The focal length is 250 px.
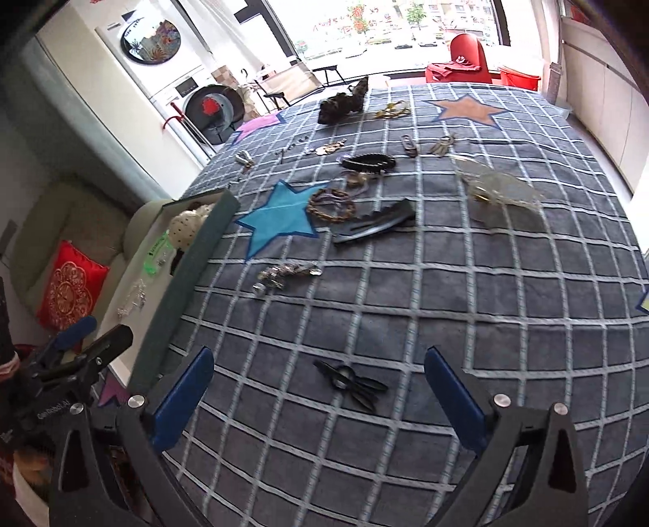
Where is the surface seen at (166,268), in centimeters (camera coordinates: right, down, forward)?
(-23.1, -1.3, 33.2)

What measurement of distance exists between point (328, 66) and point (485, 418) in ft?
6.072

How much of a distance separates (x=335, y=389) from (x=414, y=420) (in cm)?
6.0

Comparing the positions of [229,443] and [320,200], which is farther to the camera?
[320,200]

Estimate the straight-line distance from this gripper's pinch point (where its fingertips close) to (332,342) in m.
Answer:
0.055

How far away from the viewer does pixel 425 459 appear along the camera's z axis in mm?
114

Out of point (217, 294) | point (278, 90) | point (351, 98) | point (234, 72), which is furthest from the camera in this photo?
point (234, 72)

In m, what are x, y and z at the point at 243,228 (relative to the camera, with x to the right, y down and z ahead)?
(-0.095, -0.061, 0.304)

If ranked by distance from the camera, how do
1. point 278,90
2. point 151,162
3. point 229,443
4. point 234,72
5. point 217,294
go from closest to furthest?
point 229,443, point 217,294, point 151,162, point 278,90, point 234,72

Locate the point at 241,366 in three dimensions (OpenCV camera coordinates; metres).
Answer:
(-0.066, 0.078, 0.201)

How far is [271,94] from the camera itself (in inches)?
48.37

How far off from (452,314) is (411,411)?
7.2 centimetres

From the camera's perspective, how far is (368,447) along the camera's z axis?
0.133m

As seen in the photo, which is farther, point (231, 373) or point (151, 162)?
point (151, 162)

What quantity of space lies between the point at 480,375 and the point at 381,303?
9.2 cm

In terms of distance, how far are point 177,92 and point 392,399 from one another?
1.963 metres

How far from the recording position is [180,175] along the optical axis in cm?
108.8

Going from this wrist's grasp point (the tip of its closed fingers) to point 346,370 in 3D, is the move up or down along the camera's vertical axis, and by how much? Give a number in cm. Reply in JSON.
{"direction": "down", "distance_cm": 2.9}

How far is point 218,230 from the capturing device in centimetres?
30.7

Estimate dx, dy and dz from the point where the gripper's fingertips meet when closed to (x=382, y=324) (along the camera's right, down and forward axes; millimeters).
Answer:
(46, -2, 45)

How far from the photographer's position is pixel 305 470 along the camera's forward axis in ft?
0.447

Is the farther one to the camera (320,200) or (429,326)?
(320,200)

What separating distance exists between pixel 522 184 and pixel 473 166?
51 millimetres

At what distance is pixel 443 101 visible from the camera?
1.005ft

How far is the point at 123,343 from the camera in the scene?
0.444ft

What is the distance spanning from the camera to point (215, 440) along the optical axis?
170 mm

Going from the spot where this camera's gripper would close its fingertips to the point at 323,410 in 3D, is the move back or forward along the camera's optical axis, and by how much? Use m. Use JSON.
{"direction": "forward", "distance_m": 0.028}
